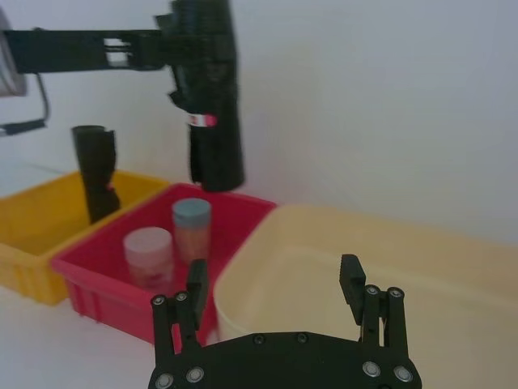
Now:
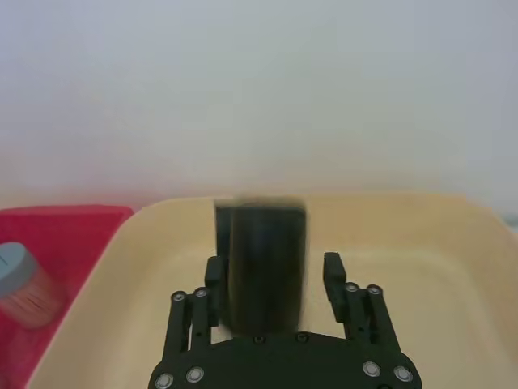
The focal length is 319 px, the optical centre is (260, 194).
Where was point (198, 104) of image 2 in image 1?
[323, 129]
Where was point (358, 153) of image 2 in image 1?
[430, 189]
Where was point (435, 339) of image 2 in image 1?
[478, 335]
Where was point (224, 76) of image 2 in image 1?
[349, 113]
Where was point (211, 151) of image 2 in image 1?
[320, 165]
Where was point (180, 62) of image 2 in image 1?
[321, 99]
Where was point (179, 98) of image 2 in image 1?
[311, 122]
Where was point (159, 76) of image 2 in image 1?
[304, 105]
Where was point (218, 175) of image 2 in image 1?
[318, 185]
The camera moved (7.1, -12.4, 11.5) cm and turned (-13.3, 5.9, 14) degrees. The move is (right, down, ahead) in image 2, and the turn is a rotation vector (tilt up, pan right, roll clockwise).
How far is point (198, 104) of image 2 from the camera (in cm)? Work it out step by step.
Same point in image 1: (323, 129)
Lens distortion: small
Without the rotation = (323, 129) rotated by (13.3, -5.9, -14) degrees = (265, 38)
Shift in x = 265 − 198 = 67 px
Pixels from centre = 265 − 260 = 5 px
Depth = (focal length × move right − pixels from centre × move ahead) ÷ shift = (319 × 7.1 − 5 × 11.5) ÷ 67 = (2264.9 − 57.5) ÷ 67 = 2207.4 ÷ 67 = 32.9 cm
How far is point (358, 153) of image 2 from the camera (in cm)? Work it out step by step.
Same point in image 1: (430, 189)
Lens distortion: small
Without the rotation = (430, 189) rotated by (13.3, -5.9, -14) degrees = (381, 78)
Shift in y = 78 − 153 = -75 px
Pixels from centre = 78 − 194 = -116 px
Depth = (focal length × move down − pixels from centre × move ahead) ÷ shift = (319 × (-12.4) − (-116) × 11.5) ÷ (-75) = (-3955.6 − (-1334)) ÷ (-75) = -2621.6 ÷ (-75) = 35.0 cm
